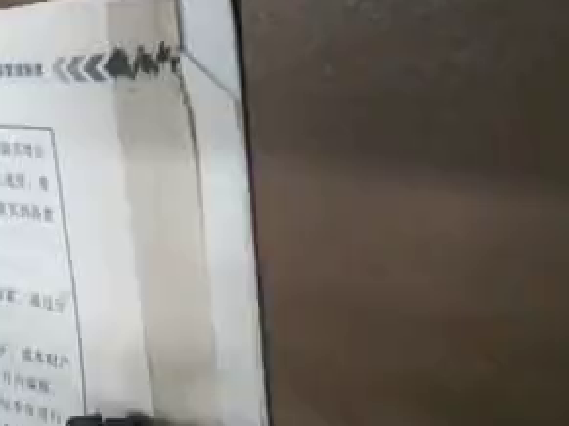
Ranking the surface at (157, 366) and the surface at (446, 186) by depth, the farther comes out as the surface at (157, 366).
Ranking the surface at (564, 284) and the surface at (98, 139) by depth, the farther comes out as the surface at (98, 139).
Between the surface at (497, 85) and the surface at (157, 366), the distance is 3.3 inches.
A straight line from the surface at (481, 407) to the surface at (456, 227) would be 1.0 inches long.
